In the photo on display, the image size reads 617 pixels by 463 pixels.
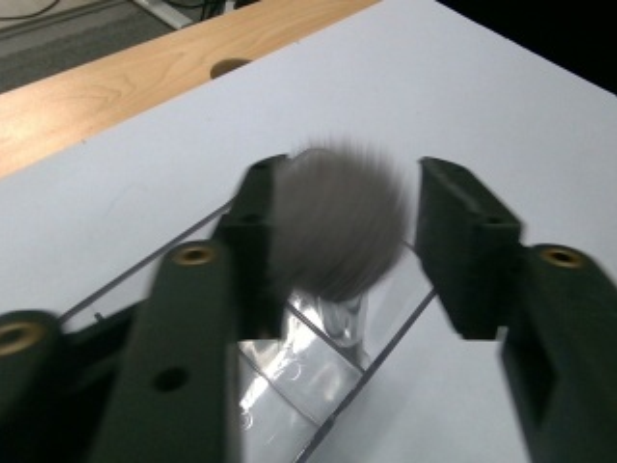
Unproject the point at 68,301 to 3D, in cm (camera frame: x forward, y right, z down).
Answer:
(20.5, -11.4, 3.4)

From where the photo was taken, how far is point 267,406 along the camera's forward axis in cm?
18.6

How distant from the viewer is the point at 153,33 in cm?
145.7

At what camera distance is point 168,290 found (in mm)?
72

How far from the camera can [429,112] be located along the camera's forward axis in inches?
13.12

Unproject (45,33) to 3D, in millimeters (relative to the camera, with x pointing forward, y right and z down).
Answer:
(1373, -836, -630)

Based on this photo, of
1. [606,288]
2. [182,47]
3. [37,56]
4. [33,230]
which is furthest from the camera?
[37,56]

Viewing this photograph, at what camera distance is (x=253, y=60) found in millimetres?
343

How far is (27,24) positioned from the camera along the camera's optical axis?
4.554 ft

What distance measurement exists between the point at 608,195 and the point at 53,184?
1.230ft

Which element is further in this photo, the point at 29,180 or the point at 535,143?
the point at 535,143

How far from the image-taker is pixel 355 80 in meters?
0.35

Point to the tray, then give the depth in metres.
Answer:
(309, 384), 0.193 metres

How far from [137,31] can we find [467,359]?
1595mm

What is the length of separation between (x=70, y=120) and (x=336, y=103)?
0.19 metres

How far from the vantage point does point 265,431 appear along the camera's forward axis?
0.589 feet

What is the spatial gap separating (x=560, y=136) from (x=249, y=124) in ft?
0.84

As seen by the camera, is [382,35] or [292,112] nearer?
[292,112]
